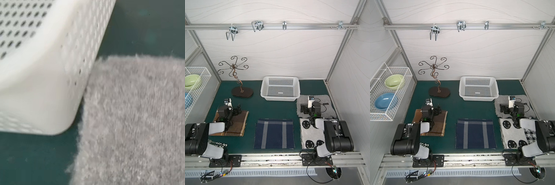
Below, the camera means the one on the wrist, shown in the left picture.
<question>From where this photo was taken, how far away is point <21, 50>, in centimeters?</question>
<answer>13.8</answer>
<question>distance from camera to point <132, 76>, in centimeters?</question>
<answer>18.9</answer>
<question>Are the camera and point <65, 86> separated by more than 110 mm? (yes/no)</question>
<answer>Yes</answer>
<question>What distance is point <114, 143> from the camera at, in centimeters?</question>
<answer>17.1</answer>
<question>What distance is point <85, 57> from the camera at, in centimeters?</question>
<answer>20.6</answer>
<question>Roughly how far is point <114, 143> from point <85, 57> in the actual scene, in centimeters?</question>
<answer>7.1</answer>
